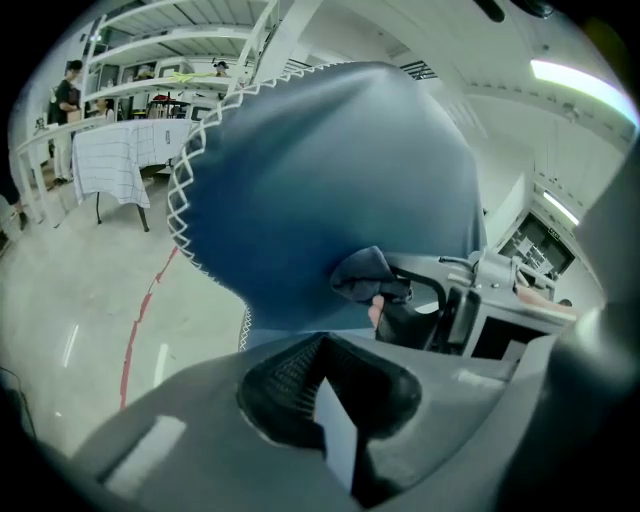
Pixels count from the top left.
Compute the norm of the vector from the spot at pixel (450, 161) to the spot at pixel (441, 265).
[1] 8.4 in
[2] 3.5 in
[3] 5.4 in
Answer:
[3]
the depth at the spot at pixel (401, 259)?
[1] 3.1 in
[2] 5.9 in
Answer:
[2]
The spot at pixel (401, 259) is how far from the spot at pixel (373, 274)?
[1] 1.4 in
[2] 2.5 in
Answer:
[1]
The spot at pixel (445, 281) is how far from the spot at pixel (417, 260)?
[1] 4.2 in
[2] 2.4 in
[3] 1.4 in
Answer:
[3]
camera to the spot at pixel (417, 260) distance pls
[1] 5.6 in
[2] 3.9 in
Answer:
[1]
